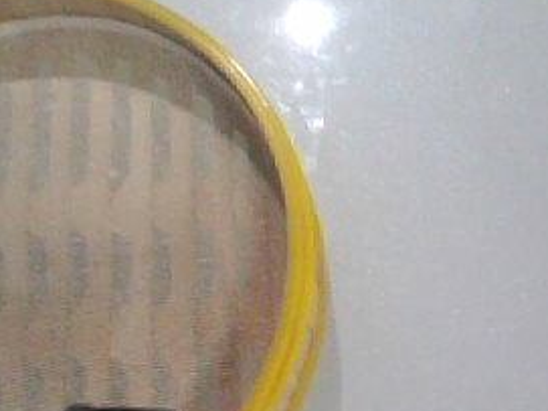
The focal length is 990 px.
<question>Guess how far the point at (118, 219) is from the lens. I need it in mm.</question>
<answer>387 mm</answer>
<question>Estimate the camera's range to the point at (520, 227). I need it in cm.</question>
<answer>39.4 cm</answer>
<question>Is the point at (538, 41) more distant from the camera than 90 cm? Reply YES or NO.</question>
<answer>NO</answer>
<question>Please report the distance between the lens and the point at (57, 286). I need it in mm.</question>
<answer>383 mm</answer>
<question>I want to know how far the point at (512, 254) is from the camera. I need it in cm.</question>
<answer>39.1 cm</answer>
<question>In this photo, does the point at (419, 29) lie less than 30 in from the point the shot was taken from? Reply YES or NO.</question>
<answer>YES</answer>
